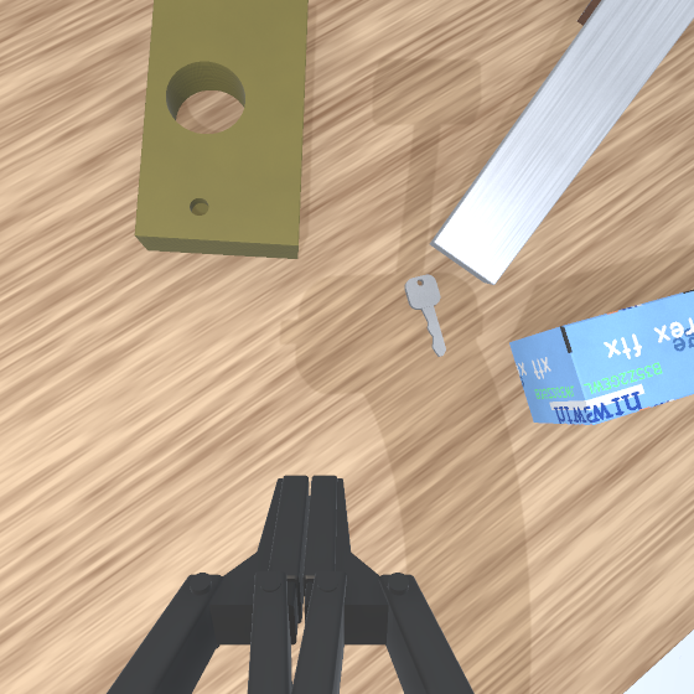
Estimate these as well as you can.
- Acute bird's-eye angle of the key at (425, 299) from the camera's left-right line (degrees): 75 deg
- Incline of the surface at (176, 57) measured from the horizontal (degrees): 0 deg
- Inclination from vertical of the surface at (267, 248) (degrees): 1 deg
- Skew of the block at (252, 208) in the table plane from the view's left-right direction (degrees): 88 deg
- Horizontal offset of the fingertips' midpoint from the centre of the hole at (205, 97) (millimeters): 200 millimetres
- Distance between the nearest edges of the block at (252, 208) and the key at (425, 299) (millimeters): 65 millimetres
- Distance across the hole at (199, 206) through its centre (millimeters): 10 millimetres
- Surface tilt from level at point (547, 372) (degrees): 90 deg
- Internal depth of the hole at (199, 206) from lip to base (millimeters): 7 millimetres
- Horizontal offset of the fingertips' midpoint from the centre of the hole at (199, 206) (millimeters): 142 millimetres
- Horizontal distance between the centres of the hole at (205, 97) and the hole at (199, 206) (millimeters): 62 millimetres
